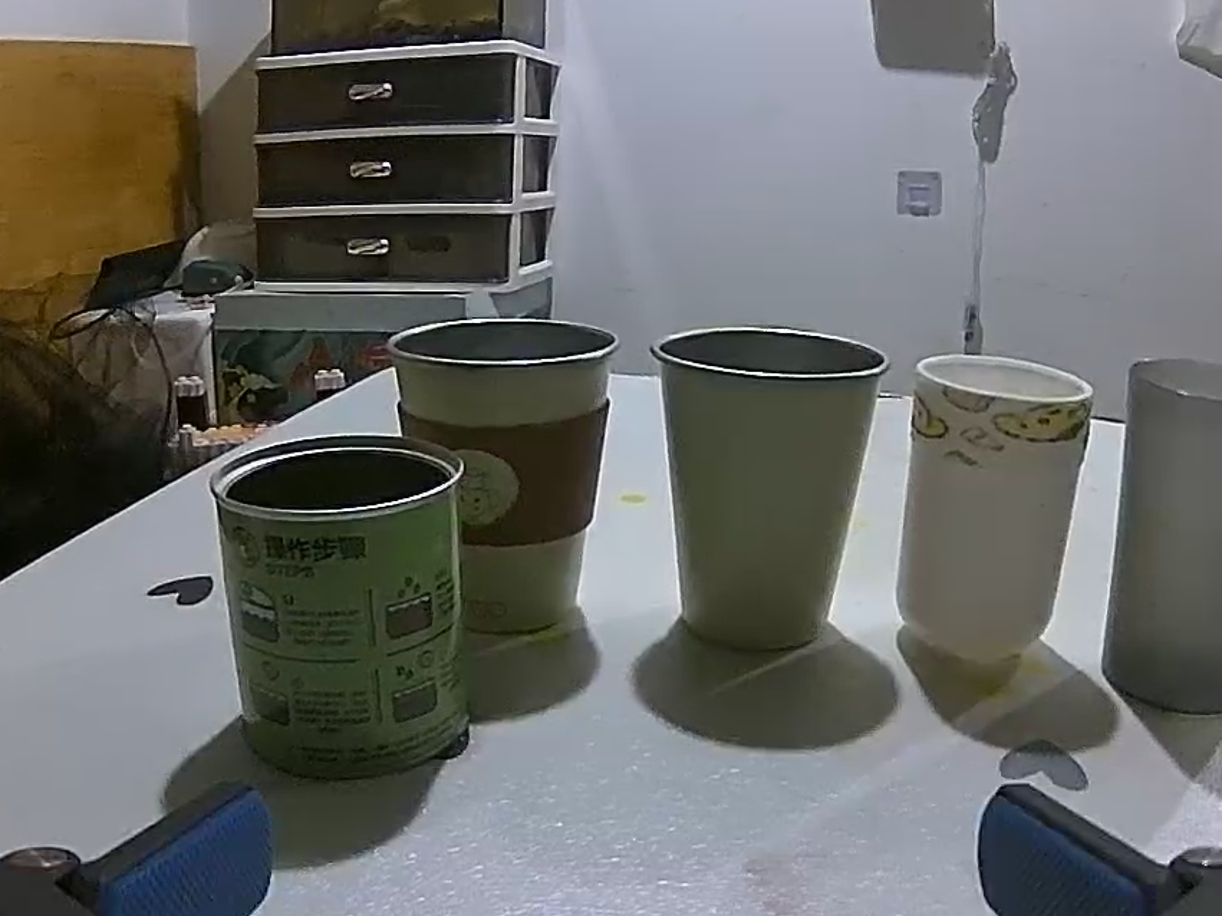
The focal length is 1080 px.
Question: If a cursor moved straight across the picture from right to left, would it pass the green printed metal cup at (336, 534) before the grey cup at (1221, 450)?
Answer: no

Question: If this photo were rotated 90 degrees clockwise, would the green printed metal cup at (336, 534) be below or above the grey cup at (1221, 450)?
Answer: above

